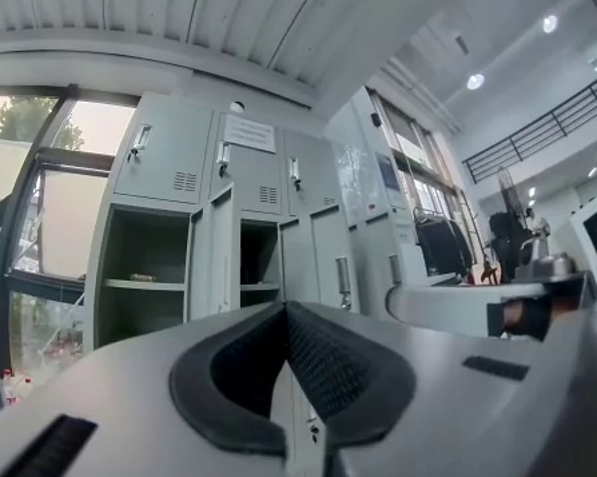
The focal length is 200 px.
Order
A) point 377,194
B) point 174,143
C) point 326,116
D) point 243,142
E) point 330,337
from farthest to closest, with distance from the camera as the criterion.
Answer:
1. point 326,116
2. point 377,194
3. point 243,142
4. point 174,143
5. point 330,337

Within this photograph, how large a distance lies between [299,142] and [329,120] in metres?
1.224

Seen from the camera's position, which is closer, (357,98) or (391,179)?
(391,179)

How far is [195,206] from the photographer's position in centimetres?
56.7

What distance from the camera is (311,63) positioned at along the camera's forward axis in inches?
54.62

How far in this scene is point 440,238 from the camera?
77.50 inches

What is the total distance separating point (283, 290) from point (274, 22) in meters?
1.800

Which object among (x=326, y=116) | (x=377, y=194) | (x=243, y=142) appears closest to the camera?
(x=243, y=142)

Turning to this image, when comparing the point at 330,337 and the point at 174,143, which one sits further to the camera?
the point at 174,143

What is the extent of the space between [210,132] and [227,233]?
1.624ft

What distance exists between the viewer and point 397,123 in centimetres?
376.4

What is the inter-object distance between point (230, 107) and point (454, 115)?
22.612ft

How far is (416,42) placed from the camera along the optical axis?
261.9 centimetres

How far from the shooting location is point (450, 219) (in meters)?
2.093

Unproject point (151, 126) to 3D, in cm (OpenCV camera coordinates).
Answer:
(-51.0, -37.5, 52.7)

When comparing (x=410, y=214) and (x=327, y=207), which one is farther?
(x=410, y=214)

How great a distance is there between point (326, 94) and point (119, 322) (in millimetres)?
2098

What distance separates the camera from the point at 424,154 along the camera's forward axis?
403.7cm

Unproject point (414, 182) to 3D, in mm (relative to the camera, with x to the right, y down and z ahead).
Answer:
(1976, -895, 3077)

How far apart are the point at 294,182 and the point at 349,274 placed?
0.429 m

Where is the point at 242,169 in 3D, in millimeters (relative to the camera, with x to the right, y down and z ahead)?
(-203, -249, 680)

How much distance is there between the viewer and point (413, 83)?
3.539m

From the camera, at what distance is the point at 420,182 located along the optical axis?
3277 millimetres
